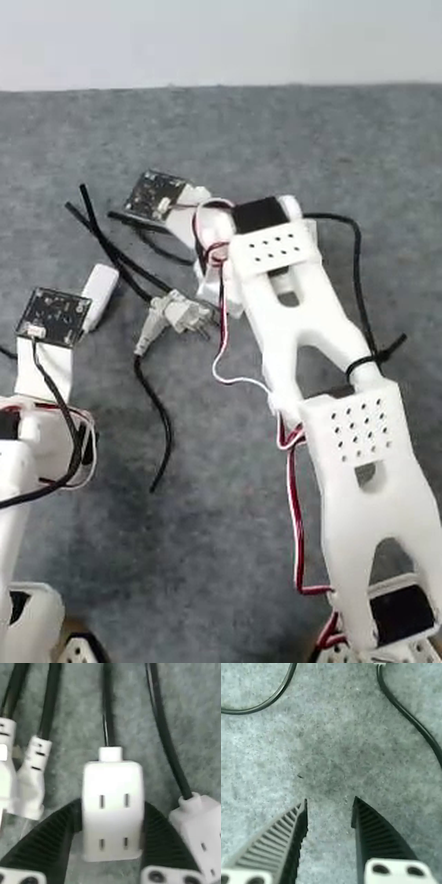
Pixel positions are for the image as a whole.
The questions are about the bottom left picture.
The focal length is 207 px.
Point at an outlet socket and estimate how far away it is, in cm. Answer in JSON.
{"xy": [112, 782], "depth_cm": 10.2}
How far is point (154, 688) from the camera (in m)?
0.100
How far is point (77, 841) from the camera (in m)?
0.123
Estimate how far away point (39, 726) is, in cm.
9.9
